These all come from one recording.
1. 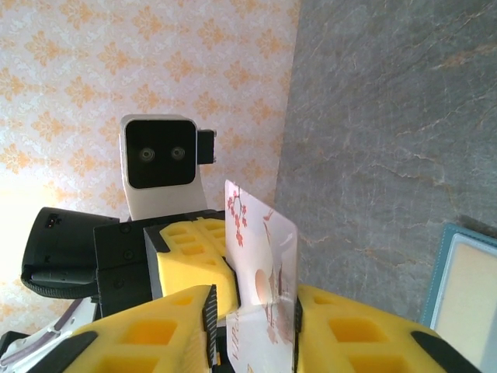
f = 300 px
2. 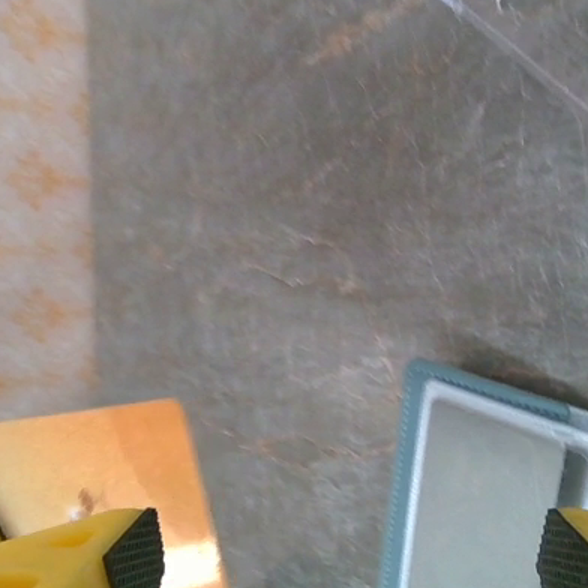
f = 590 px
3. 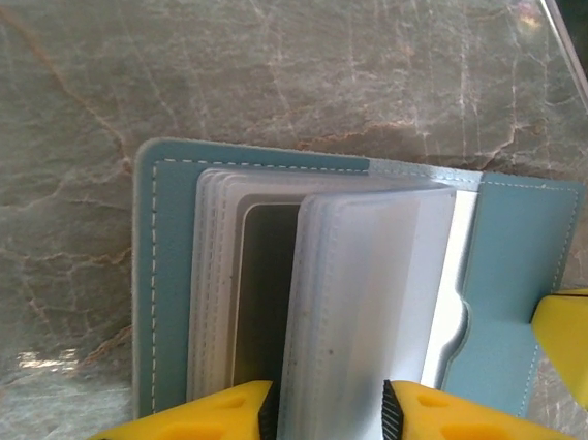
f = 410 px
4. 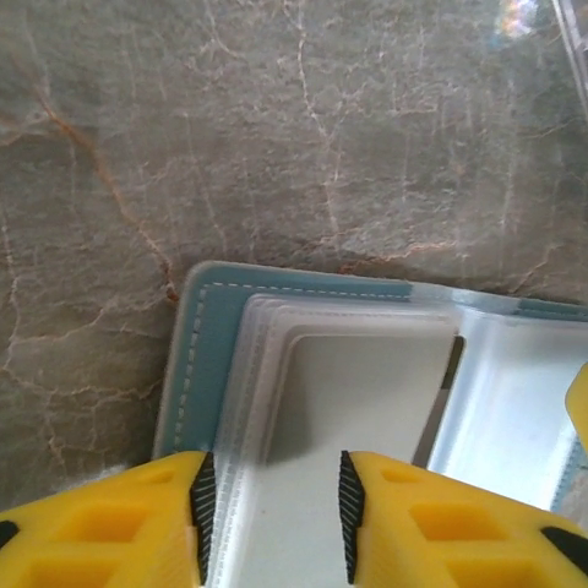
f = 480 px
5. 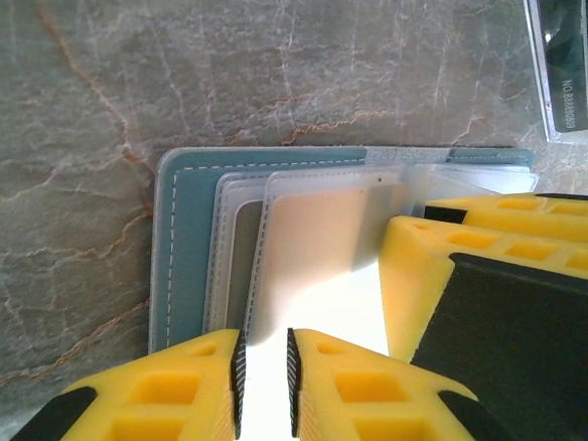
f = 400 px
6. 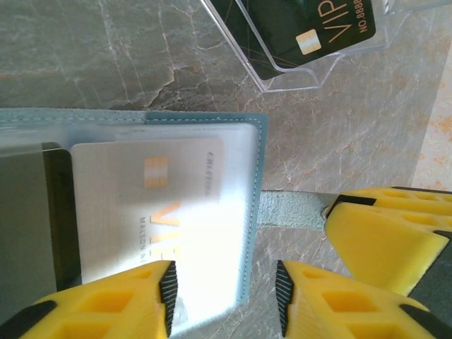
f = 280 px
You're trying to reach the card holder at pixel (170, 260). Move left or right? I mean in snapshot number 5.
Left

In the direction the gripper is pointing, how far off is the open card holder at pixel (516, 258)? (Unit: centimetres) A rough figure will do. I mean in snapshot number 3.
6 cm

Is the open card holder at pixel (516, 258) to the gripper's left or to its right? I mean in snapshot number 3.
Right

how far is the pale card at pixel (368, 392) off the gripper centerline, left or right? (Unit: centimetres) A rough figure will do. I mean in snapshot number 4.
Right: 2 cm

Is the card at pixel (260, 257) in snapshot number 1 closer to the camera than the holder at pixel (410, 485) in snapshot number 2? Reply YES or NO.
YES

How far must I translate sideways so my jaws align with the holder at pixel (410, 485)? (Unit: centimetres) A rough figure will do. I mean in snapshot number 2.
Right: 2 cm

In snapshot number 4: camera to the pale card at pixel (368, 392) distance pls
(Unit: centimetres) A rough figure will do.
10 cm

